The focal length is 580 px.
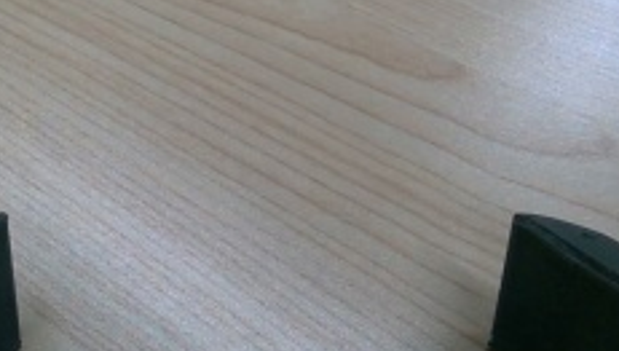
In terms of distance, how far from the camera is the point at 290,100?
0.126 metres

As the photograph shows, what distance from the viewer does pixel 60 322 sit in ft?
0.309

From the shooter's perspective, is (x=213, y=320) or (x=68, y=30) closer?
(x=213, y=320)

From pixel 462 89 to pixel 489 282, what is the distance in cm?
4.5

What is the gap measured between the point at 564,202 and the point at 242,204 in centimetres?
6.2

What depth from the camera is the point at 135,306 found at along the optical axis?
0.321 feet

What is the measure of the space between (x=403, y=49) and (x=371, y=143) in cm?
2.8

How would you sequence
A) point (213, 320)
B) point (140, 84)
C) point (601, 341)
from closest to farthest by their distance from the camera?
1. point (601, 341)
2. point (213, 320)
3. point (140, 84)

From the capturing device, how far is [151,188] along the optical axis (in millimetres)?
110

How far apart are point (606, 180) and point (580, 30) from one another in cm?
4.1

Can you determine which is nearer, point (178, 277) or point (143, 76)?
point (178, 277)

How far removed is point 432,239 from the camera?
0.114 m

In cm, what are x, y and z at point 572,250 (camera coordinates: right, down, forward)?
(3.2, 1.0, 7.9)

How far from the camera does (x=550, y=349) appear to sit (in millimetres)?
81

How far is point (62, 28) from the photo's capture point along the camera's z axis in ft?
0.422

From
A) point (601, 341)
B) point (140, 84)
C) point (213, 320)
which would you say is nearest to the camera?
point (601, 341)

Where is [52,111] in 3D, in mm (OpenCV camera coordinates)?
(-54, -14, 116)

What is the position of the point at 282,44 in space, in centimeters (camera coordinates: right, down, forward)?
(-0.7, -3.0, 13.5)

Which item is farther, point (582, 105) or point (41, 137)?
point (582, 105)

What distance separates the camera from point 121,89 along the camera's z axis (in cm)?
12.2

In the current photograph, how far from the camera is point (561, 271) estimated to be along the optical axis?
79 millimetres

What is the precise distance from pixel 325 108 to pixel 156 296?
2.11 inches

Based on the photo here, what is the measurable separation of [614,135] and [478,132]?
28 millimetres
